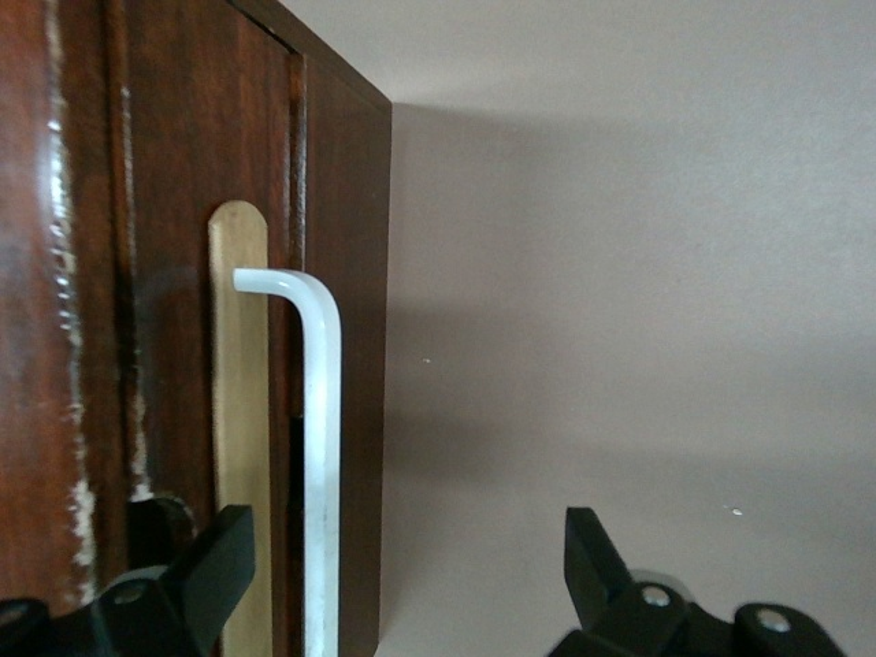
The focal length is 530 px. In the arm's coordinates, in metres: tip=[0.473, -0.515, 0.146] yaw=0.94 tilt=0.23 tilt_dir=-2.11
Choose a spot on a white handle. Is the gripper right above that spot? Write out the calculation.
White handle: pixel (311, 297)
Where the gripper would land: (485, 410)
Offset right in the image ≈ -0.026 m
Offset up in the image ≈ 0.074 m
Image right, in the arm's axes = (cos(yaw), sin(yaw)) = (cos(0.94), sin(0.94)) = (0.590, 0.808)
Image up, in the arm's axes = (-sin(yaw), cos(yaw)) = (-0.808, 0.590)
Move = offset right × image right + offset up × image up = -0.026 × (0.590, 0.808) + 0.074 × (-0.808, 0.590) = (-0.075, 0.023) m
New position = tip + move = (0.473, -0.515) + (-0.075, 0.023) = (0.398, -0.492) m
Length of the move = √((-0.075)² + 0.023²) = 0.078 m
Lined up (within 0.02 m)? 0.078 ≥ 0.02, so no
